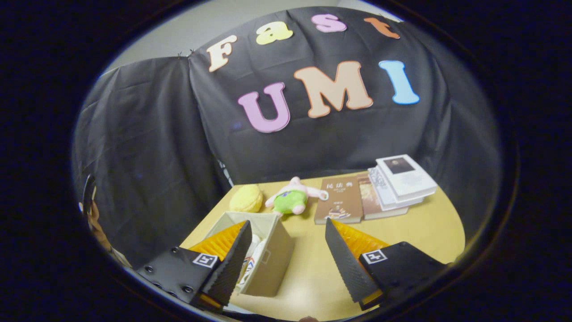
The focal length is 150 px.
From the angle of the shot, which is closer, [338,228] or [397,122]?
[338,228]

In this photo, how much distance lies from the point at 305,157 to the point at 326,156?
0.125m

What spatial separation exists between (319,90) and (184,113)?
0.935 meters

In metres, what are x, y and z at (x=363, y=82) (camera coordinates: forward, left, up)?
(0.561, -0.379, 0.494)

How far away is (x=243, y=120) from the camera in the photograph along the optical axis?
0.890 m

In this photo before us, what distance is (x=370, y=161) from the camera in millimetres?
754

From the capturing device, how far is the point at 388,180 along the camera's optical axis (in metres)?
0.445

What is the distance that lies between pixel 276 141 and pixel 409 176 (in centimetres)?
74.4

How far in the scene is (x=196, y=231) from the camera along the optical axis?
0.592 meters

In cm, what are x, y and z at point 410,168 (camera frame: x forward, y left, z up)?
(43.5, -48.2, -1.0)

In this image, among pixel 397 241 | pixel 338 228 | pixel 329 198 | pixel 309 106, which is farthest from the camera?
pixel 309 106

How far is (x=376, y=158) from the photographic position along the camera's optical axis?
730 millimetres

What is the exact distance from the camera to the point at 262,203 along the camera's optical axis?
706 millimetres

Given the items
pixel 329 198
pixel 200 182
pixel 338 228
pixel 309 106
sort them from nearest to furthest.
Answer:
1. pixel 338 228
2. pixel 329 198
3. pixel 309 106
4. pixel 200 182

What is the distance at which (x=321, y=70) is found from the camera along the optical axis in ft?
1.973

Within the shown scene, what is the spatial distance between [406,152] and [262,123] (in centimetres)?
89.3

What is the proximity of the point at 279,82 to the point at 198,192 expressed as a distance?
3.140ft

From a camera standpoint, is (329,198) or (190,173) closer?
(329,198)

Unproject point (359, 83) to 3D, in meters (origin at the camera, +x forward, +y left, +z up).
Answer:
(0.572, -0.356, 0.489)

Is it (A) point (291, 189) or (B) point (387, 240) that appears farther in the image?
(A) point (291, 189)

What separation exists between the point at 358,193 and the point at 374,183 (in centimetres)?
8.0

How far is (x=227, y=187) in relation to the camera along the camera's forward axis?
43.73 inches

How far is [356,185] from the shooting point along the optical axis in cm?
57.9
